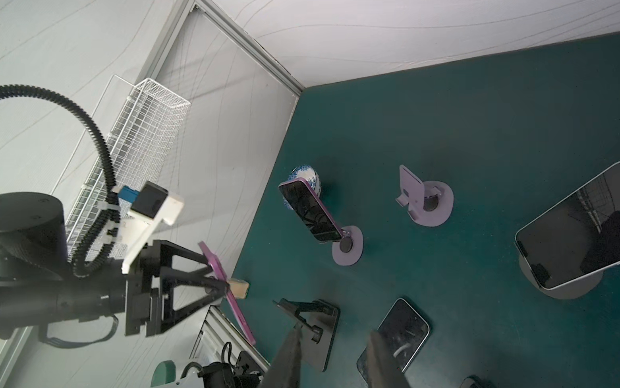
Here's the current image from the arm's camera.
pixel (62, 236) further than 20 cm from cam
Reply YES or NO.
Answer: YES
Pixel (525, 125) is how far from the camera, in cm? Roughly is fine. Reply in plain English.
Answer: The z-distance from the camera to pixel (525, 125) is 43 cm.
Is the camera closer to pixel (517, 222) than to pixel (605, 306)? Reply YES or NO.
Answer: NO
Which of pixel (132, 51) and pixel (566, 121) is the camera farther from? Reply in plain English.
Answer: Comparing how far pixel (132, 51) and pixel (566, 121) are from the camera, the farther is pixel (132, 51).
